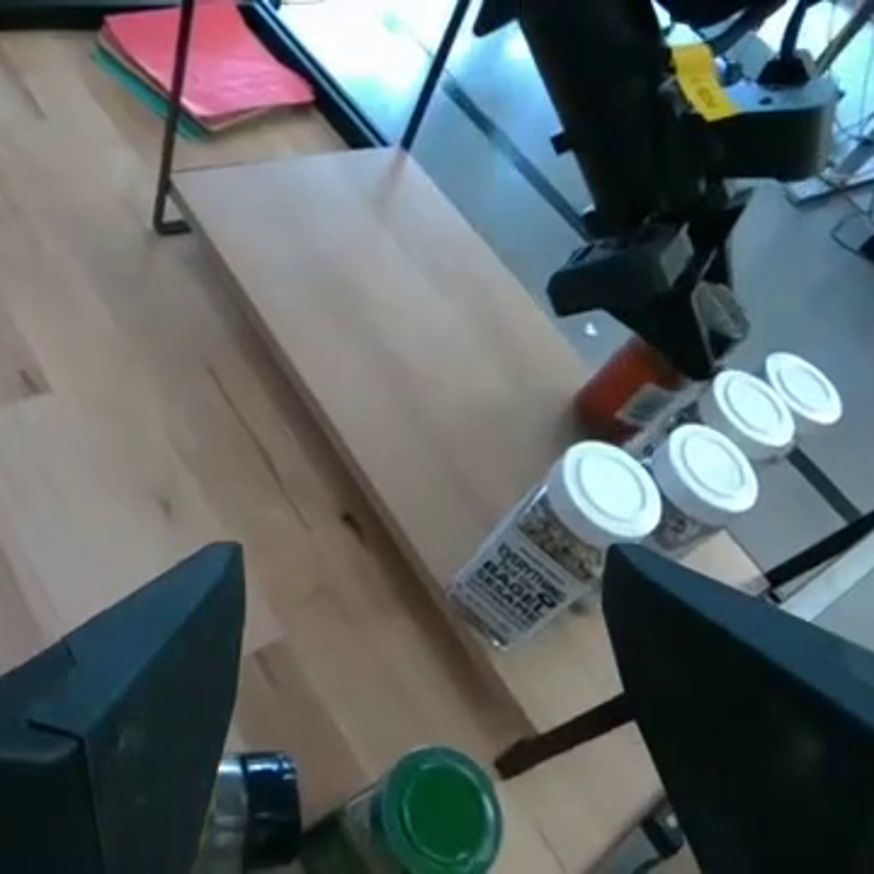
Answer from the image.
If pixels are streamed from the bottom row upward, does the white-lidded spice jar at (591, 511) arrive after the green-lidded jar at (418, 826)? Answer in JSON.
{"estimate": "yes"}

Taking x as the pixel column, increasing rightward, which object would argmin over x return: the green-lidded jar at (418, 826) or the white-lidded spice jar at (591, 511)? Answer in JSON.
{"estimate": "the green-lidded jar"}

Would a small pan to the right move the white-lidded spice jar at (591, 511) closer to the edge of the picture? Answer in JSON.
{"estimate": "no"}

